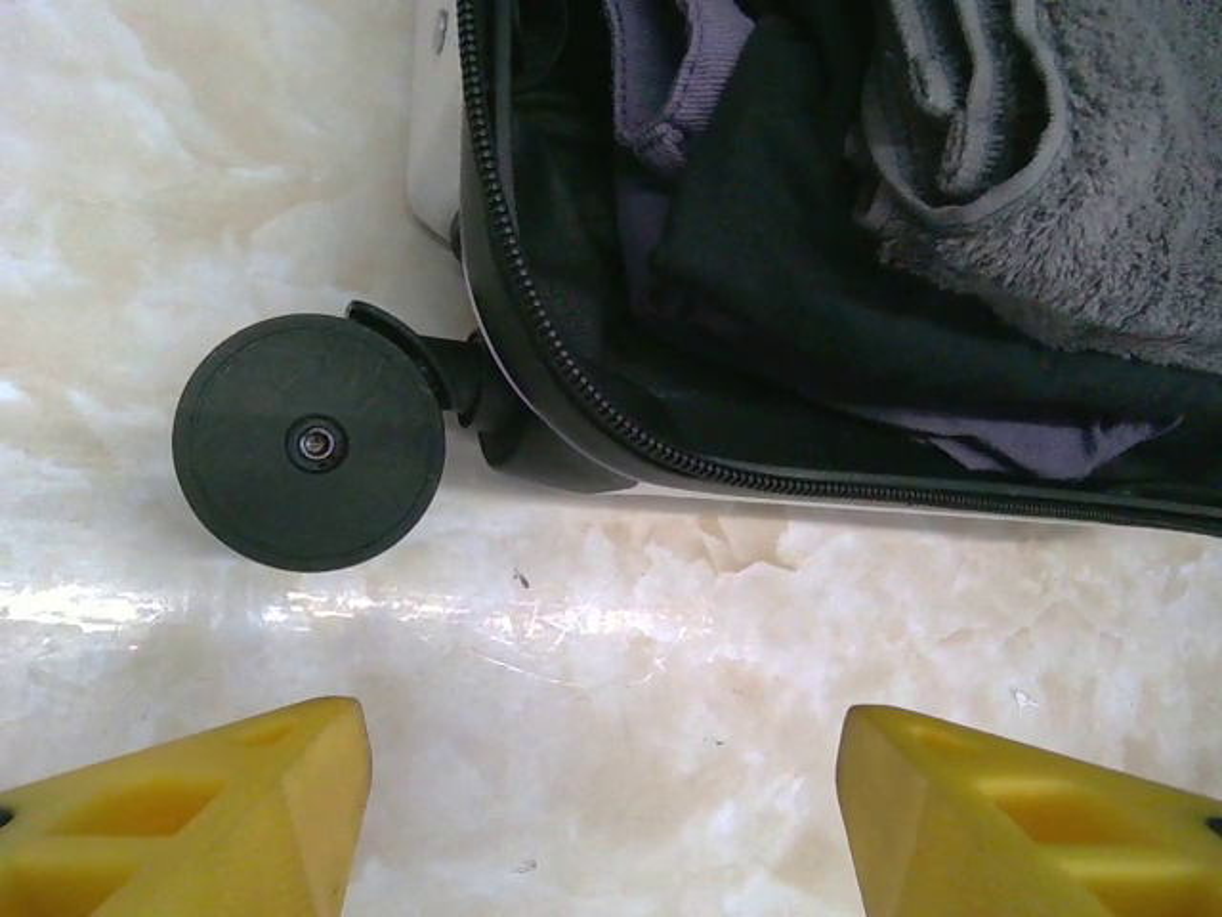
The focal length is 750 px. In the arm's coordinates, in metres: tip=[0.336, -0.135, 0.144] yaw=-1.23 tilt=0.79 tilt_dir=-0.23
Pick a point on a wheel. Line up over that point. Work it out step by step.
Wheel: pixel (310, 444)
Going straight down, the gripper lands at: (377, 664)
Offset right in the picture ≈ -0.027 m
Offset up in the picture ≈ 0.051 m
Picture right, in the arm's axes = (cos(yaw), sin(yaw)) = (cos(-1.23), sin(-1.23)) = (0.334, -0.942)
Picture up, in the arm's axes = (-sin(yaw), cos(yaw)) = (0.942, 0.334)
Move = offset right × picture right + offset up × picture up = -0.027 × (0.334, -0.942) + 0.051 × (0.942, 0.334) = (0.039, 0.042) m
Goal = tip + move = (0.336, -0.135) + (0.039, 0.042) = (0.375, -0.093) m
Distance to move = √(0.039² + 0.042²) = 0.057 m
Lined up already (within 0.02 m)? 0.057 ≥ 0.02, so no
